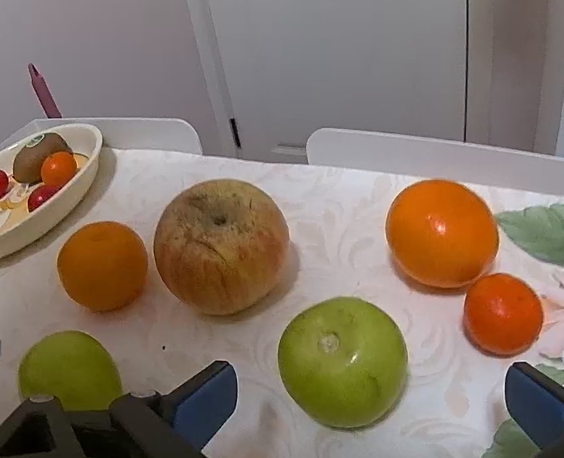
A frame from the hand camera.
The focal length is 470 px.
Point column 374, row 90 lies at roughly 125.3 cm from the camera.
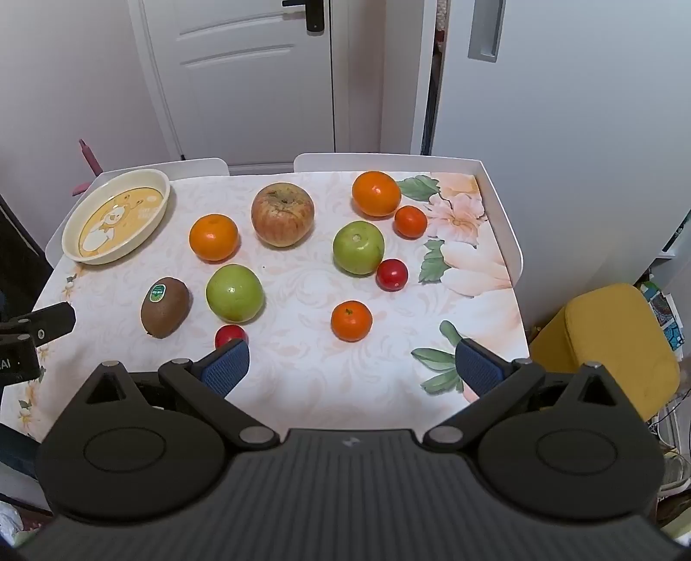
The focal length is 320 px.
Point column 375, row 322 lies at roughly 31.4 cm from the camera.
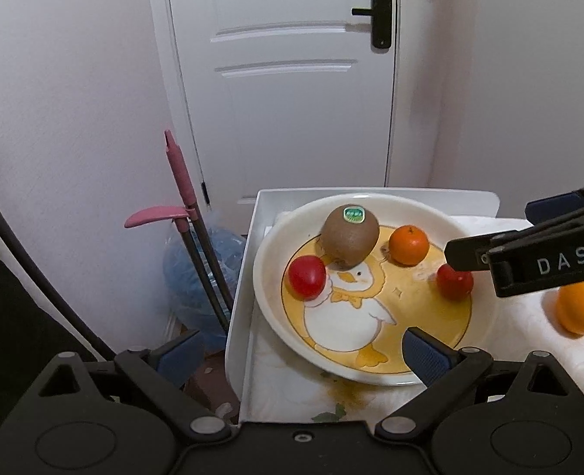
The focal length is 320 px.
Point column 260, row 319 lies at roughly 24.3 cm from the camera.
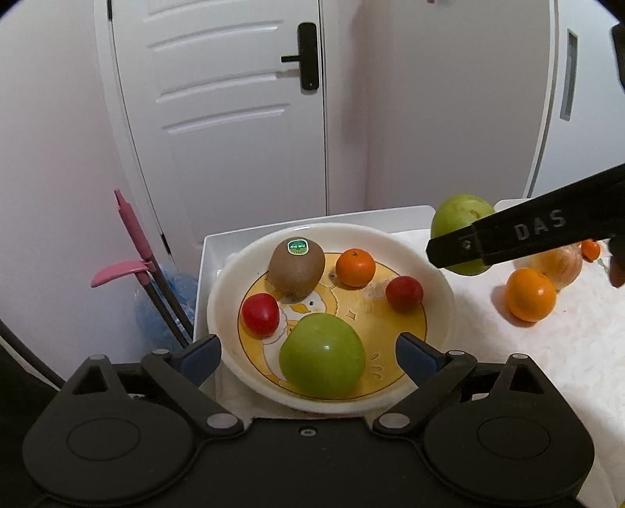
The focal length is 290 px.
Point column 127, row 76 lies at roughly 73.9 cm from the camera.
